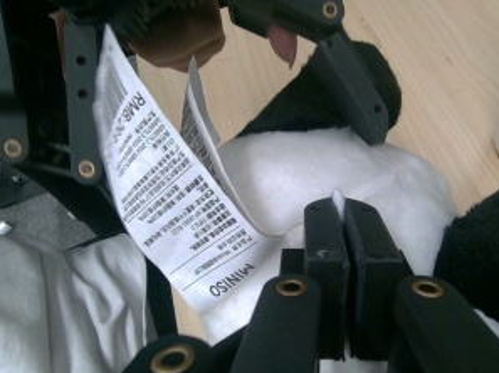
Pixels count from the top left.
> how long the long white printed label located at [172, 192] in real life
[inches] Roughly is fine. Leave out the unit.
3
> Please report the distance between the lens and the long white printed label located at [172, 192]. [inches] Roughly is fine. Leave out the unit.
5
